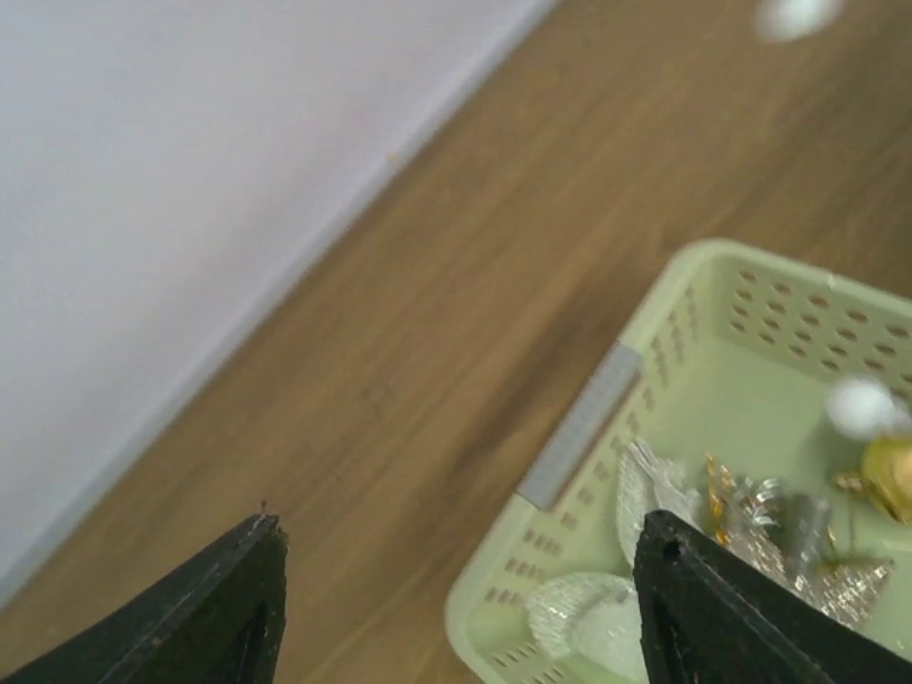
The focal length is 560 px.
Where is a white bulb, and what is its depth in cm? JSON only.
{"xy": [862, 409], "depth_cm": 25.6}
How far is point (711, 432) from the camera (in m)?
0.296
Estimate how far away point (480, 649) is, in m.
0.223
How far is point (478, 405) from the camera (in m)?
0.354
